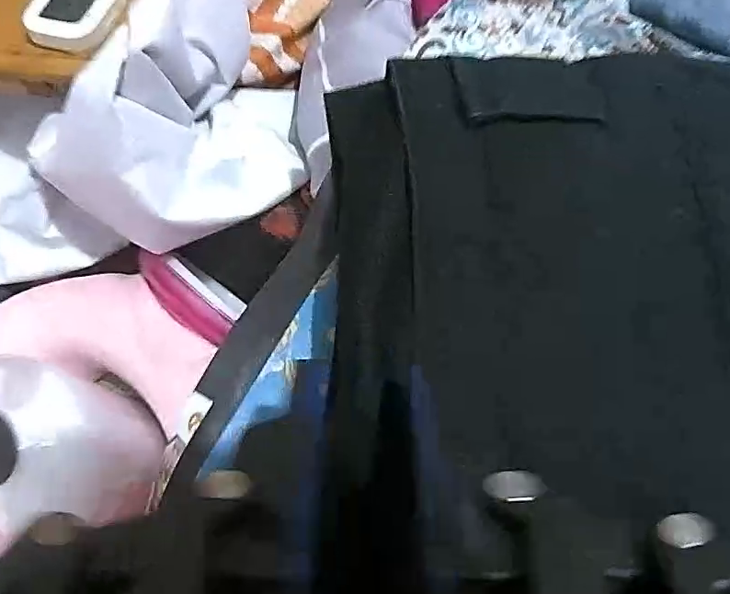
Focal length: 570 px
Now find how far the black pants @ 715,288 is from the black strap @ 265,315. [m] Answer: About 0.139 m.
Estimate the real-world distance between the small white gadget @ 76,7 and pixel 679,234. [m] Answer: About 0.259 m.
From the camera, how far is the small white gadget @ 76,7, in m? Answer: About 0.207 m.
